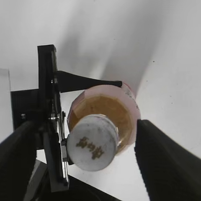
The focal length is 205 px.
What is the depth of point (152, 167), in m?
0.095
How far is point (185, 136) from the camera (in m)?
0.317
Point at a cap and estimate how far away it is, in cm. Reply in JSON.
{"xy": [93, 143], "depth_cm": 11.6}
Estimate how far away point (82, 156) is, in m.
0.118
